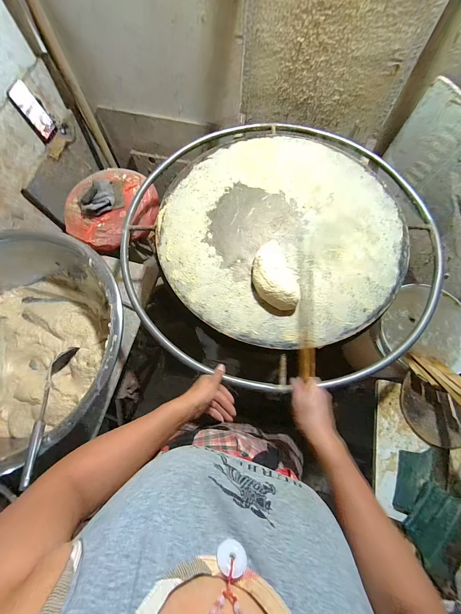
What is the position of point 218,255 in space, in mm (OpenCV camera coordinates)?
(-31, -129, 616)

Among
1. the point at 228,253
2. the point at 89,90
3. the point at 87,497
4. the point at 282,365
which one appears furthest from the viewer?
the point at 89,90

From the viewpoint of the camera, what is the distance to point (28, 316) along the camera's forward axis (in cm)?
79.3

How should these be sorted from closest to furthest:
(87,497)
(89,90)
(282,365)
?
(87,497) < (282,365) < (89,90)

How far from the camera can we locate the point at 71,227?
846 millimetres

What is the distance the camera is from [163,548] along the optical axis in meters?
0.192

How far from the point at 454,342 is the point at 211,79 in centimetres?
114.8

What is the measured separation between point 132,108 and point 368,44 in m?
0.848

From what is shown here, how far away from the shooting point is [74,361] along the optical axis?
725mm

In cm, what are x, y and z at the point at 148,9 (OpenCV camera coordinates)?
(-24.4, -88.7, 73.8)

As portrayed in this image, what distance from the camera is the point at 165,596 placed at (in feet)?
0.541

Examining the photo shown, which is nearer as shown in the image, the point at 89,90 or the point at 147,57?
the point at 147,57

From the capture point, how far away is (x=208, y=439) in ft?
1.410

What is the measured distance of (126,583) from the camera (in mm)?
170

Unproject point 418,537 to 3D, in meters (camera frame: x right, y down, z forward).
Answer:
(0.425, 0.521, 0.559)

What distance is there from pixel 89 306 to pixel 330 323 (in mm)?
722

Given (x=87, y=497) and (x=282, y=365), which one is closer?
(x=87, y=497)

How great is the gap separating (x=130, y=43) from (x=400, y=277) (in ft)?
3.676

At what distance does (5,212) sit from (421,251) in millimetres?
1506

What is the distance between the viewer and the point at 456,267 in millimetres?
830

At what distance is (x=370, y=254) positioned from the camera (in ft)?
2.039

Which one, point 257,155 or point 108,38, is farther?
point 108,38

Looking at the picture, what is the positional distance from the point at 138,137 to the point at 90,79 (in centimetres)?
22.7
